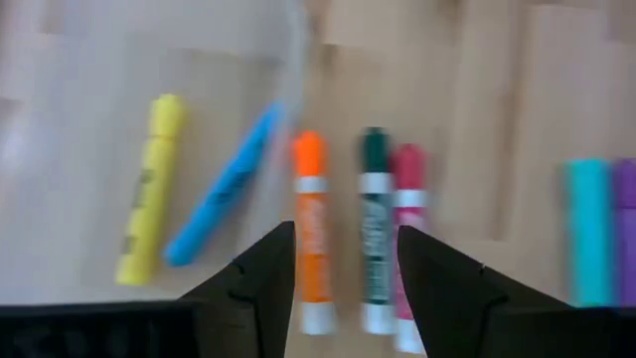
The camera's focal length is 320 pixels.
With y pointing up, when moving the mouse from the red cap at pixel (409, 158) to the orange marker at pixel (319, 313), is the vertical offset negative or positive?
a: positive
b: negative
Answer:
b
When the yellow marker at pixel (140, 255) is dragged toward the photo's centre, which side of it trails, right or left?
a: right
b: left
Answer:
b
To bring the yellow marker at pixel (140, 255) horizontally closer to the orange marker at pixel (319, 313), is moving it leftward in the image the wrong way?
a: no
b: yes
Answer:
b
